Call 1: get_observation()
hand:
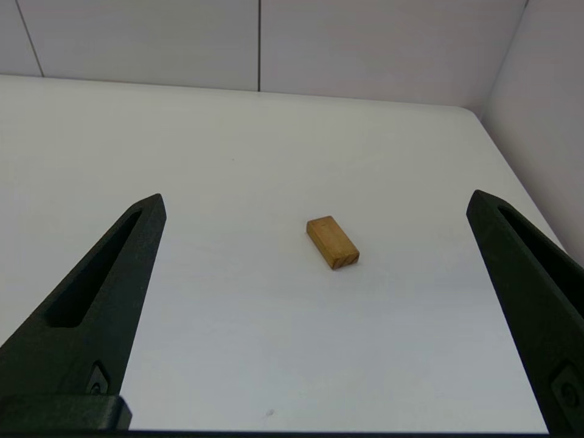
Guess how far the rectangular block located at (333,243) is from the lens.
Roughly 0.371 m.
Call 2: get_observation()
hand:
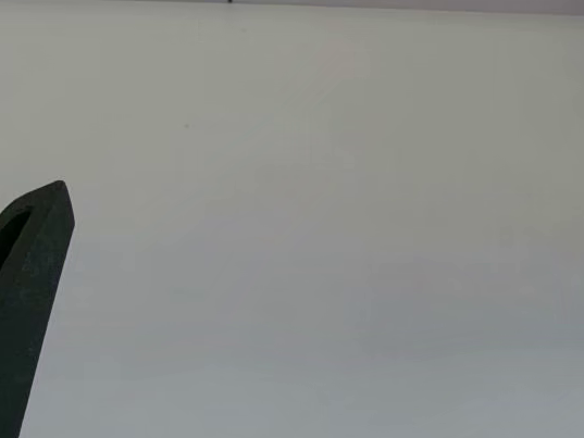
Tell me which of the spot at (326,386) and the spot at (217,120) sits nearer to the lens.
Pretty sure it's the spot at (326,386).
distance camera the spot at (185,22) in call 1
Somewhere near 0.573 m.
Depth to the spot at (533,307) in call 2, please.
I'd say 0.371 m.
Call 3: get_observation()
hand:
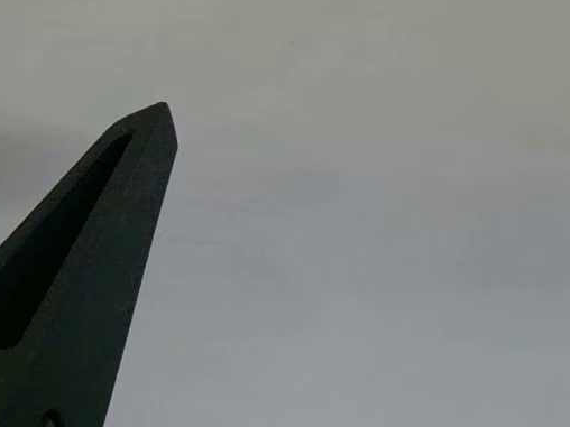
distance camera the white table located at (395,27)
Somewhere near 0.510 m.
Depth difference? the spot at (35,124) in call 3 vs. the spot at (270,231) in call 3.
About 0.081 m further away.
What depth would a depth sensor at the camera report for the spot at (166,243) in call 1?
The camera is 0.377 m from the spot at (166,243) in call 1.
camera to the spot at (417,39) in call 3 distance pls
Around 0.496 m.
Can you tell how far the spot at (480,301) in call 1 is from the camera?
0.346 m.
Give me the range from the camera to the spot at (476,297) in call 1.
About 0.348 m from the camera.
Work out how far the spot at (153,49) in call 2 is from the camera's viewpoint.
It's about 0.601 m away.
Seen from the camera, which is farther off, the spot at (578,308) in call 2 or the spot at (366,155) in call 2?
That's the spot at (366,155) in call 2.
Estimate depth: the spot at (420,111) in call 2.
The camera is 0.529 m from the spot at (420,111) in call 2.
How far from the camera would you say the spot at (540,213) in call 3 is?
The camera is 0.363 m from the spot at (540,213) in call 3.
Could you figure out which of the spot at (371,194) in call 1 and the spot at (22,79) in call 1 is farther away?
the spot at (22,79) in call 1
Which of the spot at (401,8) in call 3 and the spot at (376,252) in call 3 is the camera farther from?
I'd go with the spot at (401,8) in call 3.
